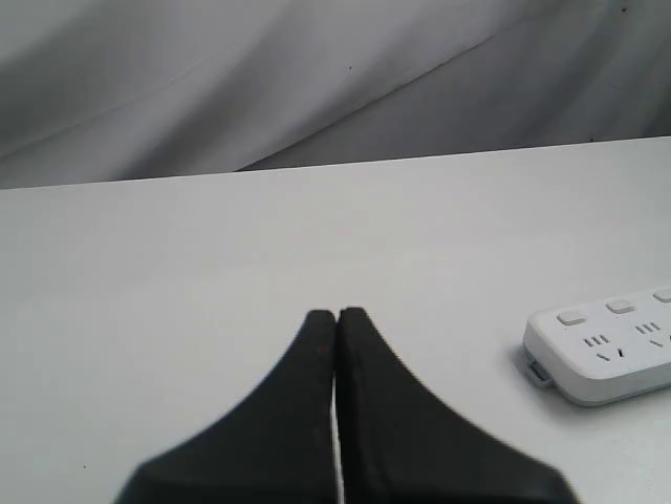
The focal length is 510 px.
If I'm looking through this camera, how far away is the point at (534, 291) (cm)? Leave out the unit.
43
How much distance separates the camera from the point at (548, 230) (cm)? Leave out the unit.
51
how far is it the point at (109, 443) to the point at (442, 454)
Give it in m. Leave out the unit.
0.32
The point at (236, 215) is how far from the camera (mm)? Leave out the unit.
564
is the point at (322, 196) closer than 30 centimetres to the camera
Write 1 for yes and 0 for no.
0
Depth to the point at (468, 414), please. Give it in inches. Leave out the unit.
13
